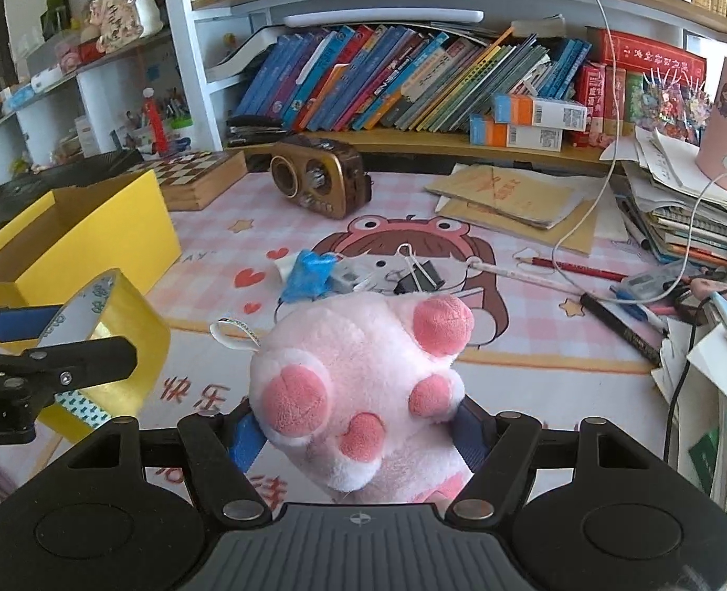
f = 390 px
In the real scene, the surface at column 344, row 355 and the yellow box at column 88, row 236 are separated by 33.4 centimeters, point to point.
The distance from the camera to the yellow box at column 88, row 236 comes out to 30.8 centimeters.
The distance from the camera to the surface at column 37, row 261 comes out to 25.1 centimeters.
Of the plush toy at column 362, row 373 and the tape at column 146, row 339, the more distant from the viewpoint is the tape.
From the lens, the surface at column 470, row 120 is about 54.2 centimeters away.
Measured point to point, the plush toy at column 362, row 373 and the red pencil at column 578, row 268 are 33.4 centimeters apart.
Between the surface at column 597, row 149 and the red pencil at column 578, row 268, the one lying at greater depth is the surface at column 597, row 149.
